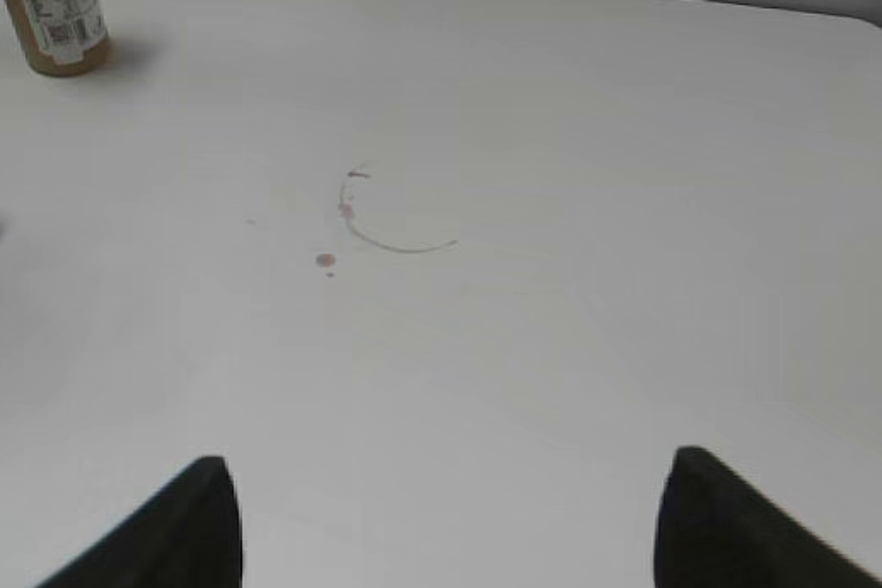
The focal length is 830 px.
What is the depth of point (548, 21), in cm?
59.9
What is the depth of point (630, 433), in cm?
38.7
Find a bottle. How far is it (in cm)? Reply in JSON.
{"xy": [53, 2], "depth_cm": 47.9}
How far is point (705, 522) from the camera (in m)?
0.103
